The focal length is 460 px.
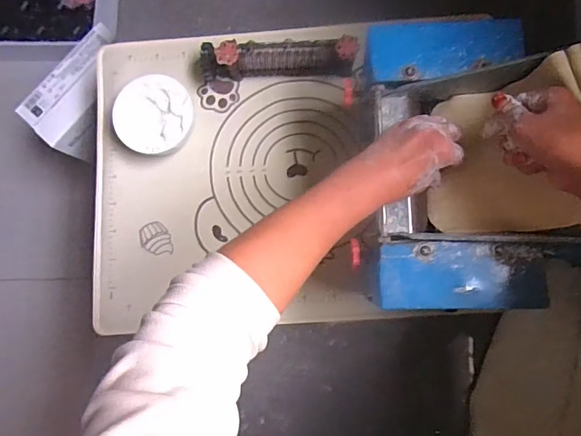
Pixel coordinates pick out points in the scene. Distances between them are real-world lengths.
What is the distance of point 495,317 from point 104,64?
0.771m

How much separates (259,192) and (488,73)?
402 mm

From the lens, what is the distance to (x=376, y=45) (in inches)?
19.60

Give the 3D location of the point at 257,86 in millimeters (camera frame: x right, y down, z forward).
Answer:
(-54, -220, 763)

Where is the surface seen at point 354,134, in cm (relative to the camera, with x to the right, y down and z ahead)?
(10.6, -13.9, 75.0)

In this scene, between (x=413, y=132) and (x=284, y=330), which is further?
(x=284, y=330)

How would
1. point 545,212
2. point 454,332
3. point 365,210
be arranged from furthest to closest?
point 454,332
point 545,212
point 365,210

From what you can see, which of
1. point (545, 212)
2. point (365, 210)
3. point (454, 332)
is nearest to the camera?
point (365, 210)

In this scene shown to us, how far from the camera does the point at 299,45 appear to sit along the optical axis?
0.706 m

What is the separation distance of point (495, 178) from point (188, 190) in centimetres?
48.4

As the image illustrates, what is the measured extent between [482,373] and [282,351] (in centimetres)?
31.5

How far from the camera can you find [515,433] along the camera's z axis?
677 mm

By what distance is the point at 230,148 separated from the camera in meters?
0.771

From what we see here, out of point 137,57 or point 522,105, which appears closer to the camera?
point 522,105

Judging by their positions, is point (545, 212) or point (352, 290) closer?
point (545, 212)

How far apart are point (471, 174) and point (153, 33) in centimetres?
59.4

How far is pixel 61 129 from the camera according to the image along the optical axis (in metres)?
0.985

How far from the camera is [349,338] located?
741 mm

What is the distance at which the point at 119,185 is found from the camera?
77.6 centimetres

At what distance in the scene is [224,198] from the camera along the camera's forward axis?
2.505 ft

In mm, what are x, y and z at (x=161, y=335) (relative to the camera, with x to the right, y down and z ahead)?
(-76, 70, 280)

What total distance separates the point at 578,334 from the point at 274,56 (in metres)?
0.631

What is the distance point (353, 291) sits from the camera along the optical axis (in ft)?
2.426
